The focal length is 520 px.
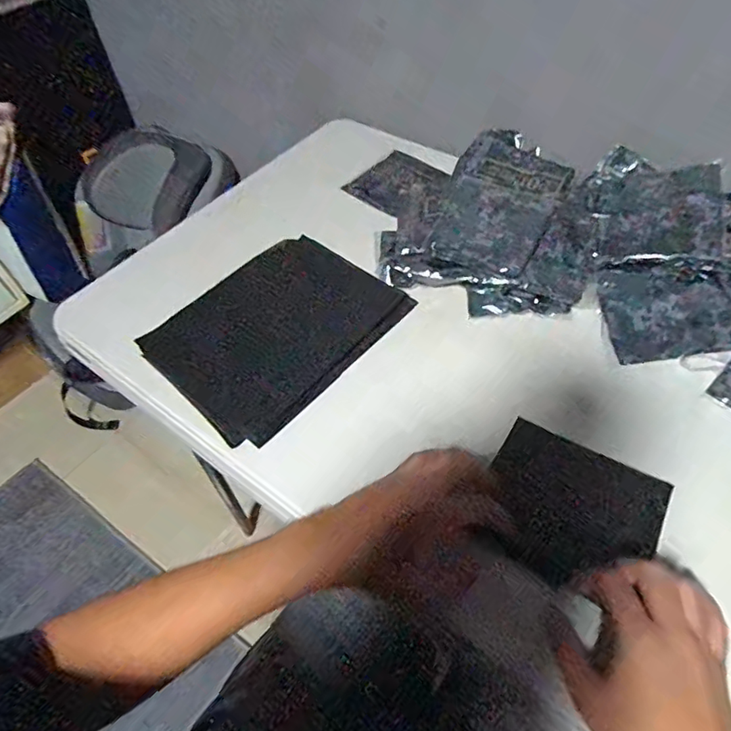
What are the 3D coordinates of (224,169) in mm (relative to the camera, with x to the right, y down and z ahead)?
(-334, -463, 1222)

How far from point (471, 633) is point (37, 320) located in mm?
1239

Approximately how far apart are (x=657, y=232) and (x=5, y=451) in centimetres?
182.1

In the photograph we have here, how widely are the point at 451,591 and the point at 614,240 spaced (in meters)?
0.44

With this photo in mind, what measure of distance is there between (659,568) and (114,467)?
5.766 feet

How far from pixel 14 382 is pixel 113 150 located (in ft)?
2.44

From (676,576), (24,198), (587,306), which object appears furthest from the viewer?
(24,198)

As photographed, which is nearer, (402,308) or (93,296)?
(402,308)

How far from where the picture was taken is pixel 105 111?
1214 mm

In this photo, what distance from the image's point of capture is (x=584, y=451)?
1.650 feet

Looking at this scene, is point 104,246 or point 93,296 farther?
point 104,246

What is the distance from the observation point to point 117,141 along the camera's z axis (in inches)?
50.95

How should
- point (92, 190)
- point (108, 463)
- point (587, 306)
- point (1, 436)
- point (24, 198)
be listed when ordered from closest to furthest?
point (587, 306) → point (24, 198) → point (92, 190) → point (1, 436) → point (108, 463)

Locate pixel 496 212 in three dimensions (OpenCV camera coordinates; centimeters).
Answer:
(16.1, -18.7, 63.2)

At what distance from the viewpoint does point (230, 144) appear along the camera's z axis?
136.4 cm

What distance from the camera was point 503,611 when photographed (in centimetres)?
53.0

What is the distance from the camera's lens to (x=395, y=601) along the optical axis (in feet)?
1.79

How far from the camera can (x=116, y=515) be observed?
1805 millimetres

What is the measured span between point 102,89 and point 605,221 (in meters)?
1.20

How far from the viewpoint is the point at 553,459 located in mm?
507

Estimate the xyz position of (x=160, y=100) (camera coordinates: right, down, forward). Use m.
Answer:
(-0.507, -0.653, 1.273)

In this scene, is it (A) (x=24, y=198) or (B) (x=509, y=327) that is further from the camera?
(A) (x=24, y=198)

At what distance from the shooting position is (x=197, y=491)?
1.81m
